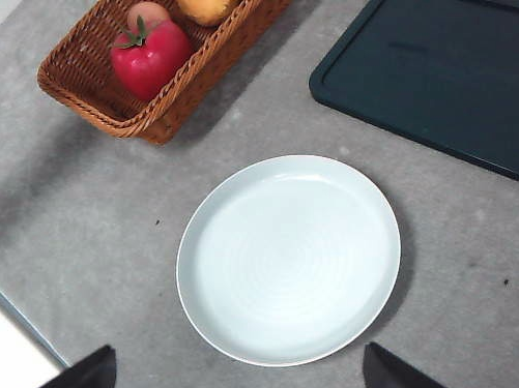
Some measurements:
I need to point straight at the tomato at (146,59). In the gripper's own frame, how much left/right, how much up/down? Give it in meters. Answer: In the gripper frame, pointing the fingers straight at the tomato at (146,59) calls for a shift of 0.092 meters to the left and 0.078 meters up.
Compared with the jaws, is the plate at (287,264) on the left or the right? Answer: Right, no doubt.
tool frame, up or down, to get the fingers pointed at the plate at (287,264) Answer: For pointing at the plate at (287,264), the required vertical shift in the gripper's own frame is down.
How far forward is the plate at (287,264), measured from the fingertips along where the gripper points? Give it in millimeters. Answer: 252 millimeters in the pointing direction.
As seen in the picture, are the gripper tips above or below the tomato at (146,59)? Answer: In the picture, the gripper tips are below the tomato at (146,59).
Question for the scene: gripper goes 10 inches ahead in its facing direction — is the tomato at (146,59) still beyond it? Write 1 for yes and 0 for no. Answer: 1
